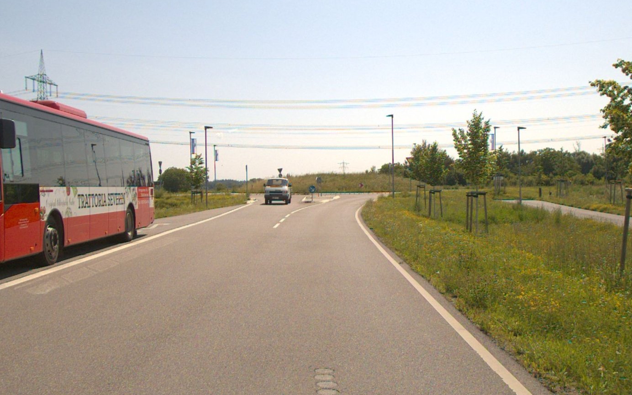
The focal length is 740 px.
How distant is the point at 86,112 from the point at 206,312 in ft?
32.9

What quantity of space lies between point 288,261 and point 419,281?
373 cm

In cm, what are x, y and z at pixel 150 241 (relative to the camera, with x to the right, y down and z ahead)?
(-439, 112, 1970)

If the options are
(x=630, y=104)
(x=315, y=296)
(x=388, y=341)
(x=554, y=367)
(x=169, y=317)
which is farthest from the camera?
(x=630, y=104)

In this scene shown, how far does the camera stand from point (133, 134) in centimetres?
2109

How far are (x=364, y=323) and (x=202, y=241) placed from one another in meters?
11.8

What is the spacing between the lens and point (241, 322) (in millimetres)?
8111

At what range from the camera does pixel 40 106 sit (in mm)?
14053

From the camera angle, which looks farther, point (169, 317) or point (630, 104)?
point (630, 104)

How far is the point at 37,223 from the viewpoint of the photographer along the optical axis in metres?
13.4

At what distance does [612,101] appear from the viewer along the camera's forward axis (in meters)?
12.4

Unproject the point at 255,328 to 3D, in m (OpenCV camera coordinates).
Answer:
(-0.64, 1.31, 7.80)

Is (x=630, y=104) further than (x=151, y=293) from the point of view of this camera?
Yes

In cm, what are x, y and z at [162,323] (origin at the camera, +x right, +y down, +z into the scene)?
(-165, 129, 797)

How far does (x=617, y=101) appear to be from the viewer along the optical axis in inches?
488

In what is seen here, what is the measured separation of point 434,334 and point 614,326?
185 cm

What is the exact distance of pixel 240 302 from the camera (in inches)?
377

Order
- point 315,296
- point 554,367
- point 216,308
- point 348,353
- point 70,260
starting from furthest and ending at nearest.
1. point 70,260
2. point 315,296
3. point 216,308
4. point 348,353
5. point 554,367

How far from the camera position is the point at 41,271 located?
43.1 feet

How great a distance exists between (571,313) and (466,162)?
18.8 meters

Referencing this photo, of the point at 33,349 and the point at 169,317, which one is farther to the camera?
the point at 169,317

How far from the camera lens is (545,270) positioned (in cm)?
1151

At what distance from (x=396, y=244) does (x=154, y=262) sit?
6.95 metres
